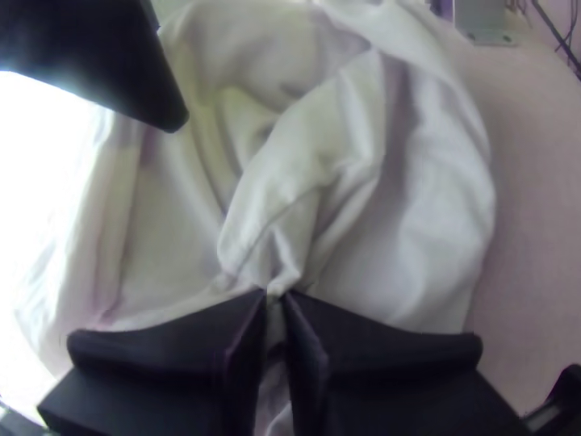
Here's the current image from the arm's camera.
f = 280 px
depth at the spot at pixel (330, 143):
10.9 cm.
the spot at pixel (449, 163) distance from lens:
10.7 cm.
farther from camera (the spot at pixel (181, 385) vs the spot at pixel (293, 248)):
The spot at pixel (293, 248).
the spot at pixel (449, 163) to the spot at pixel (293, 248) dist:
7.7 cm.
depth of the spot at pixel (485, 274):
9.5 cm.
depth reading for the spot at pixel (490, 193):
9.6 cm.
real distance the spot at pixel (485, 274) to the spot at pixel (330, 143):
8.6 cm.
